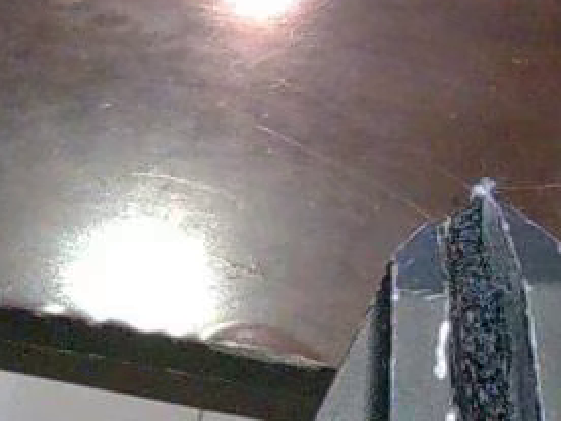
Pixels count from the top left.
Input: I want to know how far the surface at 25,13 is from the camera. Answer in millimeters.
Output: Approximately 270 millimeters.
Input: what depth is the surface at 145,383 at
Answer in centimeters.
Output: It's about 21.9 centimeters away.
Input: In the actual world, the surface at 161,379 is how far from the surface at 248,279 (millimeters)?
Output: About 33 millimeters.
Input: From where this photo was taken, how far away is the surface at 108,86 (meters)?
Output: Roughly 0.252 meters.
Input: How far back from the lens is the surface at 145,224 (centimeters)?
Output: 22.1 centimeters, roughly.
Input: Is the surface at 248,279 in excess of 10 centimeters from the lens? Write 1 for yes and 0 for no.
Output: 1
